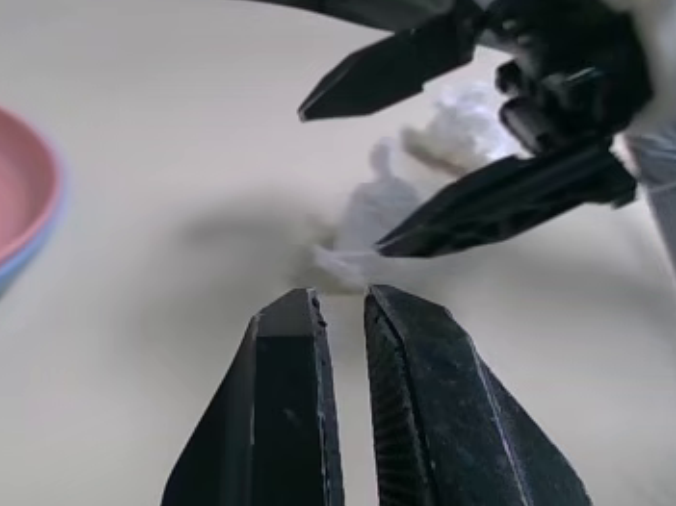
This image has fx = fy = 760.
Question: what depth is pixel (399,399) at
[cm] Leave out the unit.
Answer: 7.4

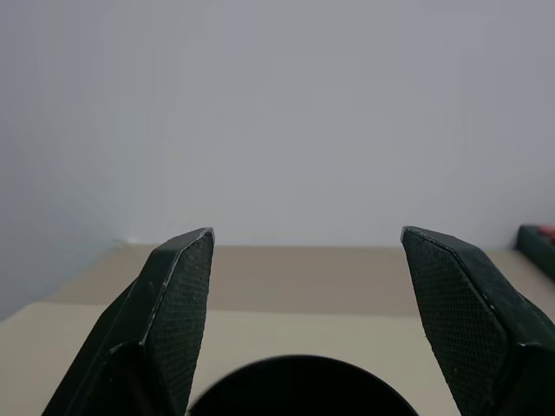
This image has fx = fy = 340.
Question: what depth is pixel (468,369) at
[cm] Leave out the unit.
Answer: 6.7

